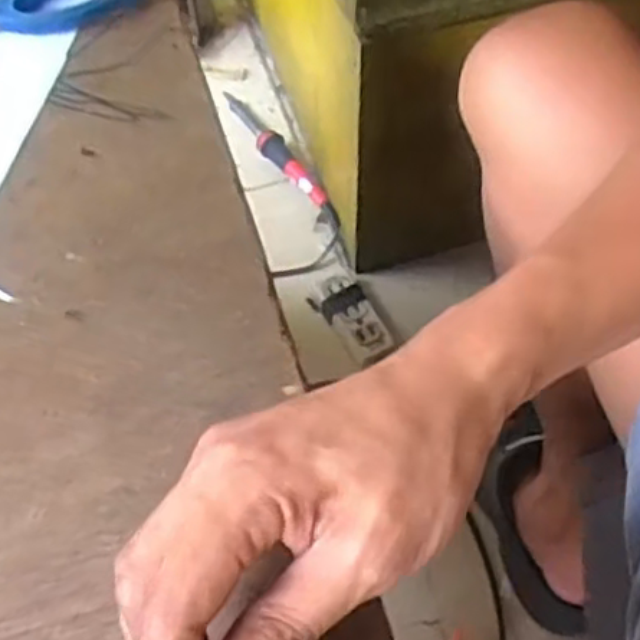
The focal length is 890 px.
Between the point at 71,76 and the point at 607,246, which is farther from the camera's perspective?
the point at 71,76

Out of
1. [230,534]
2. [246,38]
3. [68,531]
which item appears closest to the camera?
[230,534]

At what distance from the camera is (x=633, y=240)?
12.35 inches

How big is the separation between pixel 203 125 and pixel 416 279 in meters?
0.563

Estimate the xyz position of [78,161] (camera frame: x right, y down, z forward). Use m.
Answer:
(-0.111, -0.072, 0.420)

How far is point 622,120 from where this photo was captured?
1.509ft

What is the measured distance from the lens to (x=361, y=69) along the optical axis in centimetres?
72.3

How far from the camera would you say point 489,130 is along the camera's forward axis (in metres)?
0.482

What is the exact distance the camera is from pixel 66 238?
0.398 meters

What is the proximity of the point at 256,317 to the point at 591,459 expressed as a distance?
0.337 m

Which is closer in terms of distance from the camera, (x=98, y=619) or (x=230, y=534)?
(x=230, y=534)

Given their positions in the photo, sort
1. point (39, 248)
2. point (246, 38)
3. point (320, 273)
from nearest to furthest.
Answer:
point (39, 248), point (320, 273), point (246, 38)

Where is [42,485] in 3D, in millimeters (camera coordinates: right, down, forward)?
(-105, 63, 338)

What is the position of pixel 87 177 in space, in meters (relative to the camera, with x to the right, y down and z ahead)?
(-0.106, -0.065, 0.417)

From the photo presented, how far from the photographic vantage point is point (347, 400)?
0.882ft

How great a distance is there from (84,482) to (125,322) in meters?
0.072

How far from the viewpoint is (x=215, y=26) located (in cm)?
115.3

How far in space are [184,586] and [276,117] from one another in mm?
918

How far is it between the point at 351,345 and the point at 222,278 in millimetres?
529

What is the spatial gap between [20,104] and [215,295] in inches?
5.53

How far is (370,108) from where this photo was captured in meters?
0.764

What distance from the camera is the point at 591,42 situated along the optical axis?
46.0 centimetres

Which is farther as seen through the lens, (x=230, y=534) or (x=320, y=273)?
(x=320, y=273)
